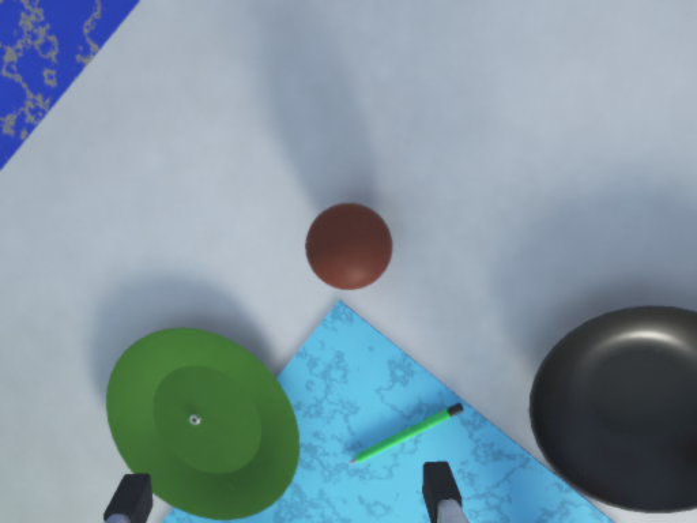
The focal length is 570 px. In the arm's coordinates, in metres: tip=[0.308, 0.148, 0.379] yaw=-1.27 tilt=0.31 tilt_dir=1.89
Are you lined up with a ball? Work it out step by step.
Ball: at (349, 245)
Going straight down, the gripper lands at: (425, 242)
Gap right in the picture ≈ -0.051 m
Gap up in the picture ≈ 0.011 m
Picture right, in the arm's axes = (cos(yaw), sin(yaw)) = (cos(-1.27), sin(-1.27)) = (0.296, -0.955)
Picture up, in the arm's axes = (-sin(yaw), cos(yaw)) = (0.955, 0.296)
Move = gap right · picture right + gap up · picture up = -0.051 · (0.296, -0.955) + 0.011 · (0.955, 0.296) = (-0.005, 0.052) m
Goal = tip + move = (0.308, 0.148) + (-0.005, 0.052) = (0.303, 0.200) m
Length of the move = √((-0.005)² + 0.052²) = 0.052 m
Lined up (within 0.02 m)? 0.052 ≥ 0.02, so no
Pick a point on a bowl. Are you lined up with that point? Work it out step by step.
Bowl: at (624, 409)
Going straight down, the gripper lands at: (425, 242)
Gap right in the picture ≈ 0.176 m
Gap up in the picture ≈ -0.139 m
Picture right, in the arm's axes = (cos(yaw), sin(yaw)) = (cos(-1.27), sin(-1.27)) = (0.296, -0.955)
Picture up, in the arm's axes = (-sin(yaw), cos(yaw)) = (0.955, 0.296)
Move = gap right · picture right + gap up · picture up = 0.176 · (0.296, -0.955) + (-0.139) · (0.955, 0.296) = (-0.081, -0.209) m
Goal = tip + move = (0.308, 0.148) + (-0.081, -0.209) = (0.227, -0.061) m
Length of the move = √((-0.081)² + (-0.209)²) = 0.224 m
Lined up (within 0.02 m)? 0.224 ≥ 0.02, so no
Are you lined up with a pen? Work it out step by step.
Pen: at (409, 433)
Going straight down, the gripper lands at: (425, 242)
Gap right in the picture ≈ -0.010 m
Gap up in the picture ≈ -0.187 m
Picture right, in the arm's axes = (cos(yaw), sin(yaw)) = (cos(-1.27), sin(-1.27)) = (0.296, -0.955)
Picture up, in the arm's axes = (-sin(yaw), cos(yaw)) = (0.955, 0.296)
Move = gap right · picture right + gap up · picture up = -0.010 · (0.296, -0.955) + (-0.187) · (0.955, 0.296) = (-0.182, -0.046) m
Goal = tip + move = (0.308, 0.148) + (-0.182, -0.046) = (0.126, 0.102) m
Length of the move = √((-0.182)² + (-0.046)²) = 0.188 m
Lined up (within 0.02 m)? 0.188 ≥ 0.02, so no
